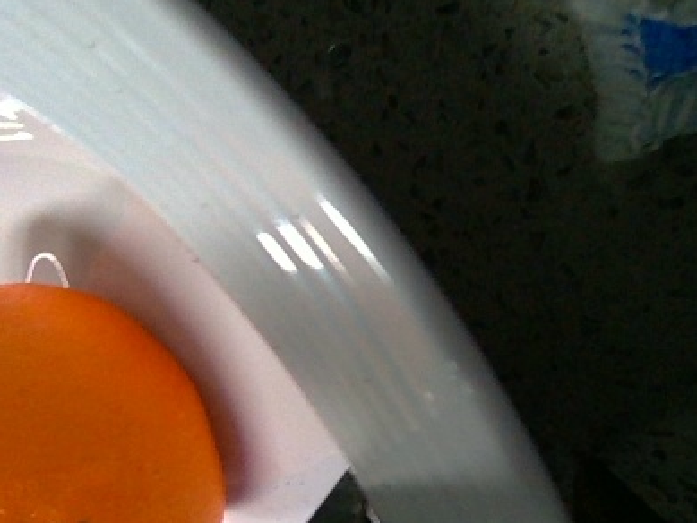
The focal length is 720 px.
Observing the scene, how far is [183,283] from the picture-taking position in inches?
5.04

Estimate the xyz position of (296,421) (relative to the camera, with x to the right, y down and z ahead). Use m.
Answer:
(-0.009, 0.028, 0.125)

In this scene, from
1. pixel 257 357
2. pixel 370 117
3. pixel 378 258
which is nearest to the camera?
pixel 378 258

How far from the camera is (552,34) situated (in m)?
0.080

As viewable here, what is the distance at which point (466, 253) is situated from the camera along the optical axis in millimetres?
99

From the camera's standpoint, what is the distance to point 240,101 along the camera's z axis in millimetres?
66

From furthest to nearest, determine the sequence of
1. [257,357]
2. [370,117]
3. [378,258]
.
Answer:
[257,357]
[370,117]
[378,258]

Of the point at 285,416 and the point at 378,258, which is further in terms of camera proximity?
the point at 285,416

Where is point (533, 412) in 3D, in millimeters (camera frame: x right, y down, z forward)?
(27, 22, 103)

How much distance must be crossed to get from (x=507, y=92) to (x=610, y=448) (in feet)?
0.169

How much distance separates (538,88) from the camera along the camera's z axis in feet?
0.274

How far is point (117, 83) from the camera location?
0.076 metres

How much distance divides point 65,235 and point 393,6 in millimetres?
86

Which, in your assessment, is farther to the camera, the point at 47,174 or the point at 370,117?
the point at 47,174

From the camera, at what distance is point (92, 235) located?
139mm

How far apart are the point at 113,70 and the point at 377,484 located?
52 millimetres

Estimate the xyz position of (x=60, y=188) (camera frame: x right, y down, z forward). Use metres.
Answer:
(-0.054, -0.013, 0.139)

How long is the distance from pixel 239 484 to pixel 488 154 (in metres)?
0.092

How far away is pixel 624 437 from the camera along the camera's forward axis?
3.75 inches

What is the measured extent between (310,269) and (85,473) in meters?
0.068

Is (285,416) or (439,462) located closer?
(439,462)

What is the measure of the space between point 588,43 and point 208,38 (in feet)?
0.128

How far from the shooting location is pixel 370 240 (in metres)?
0.064
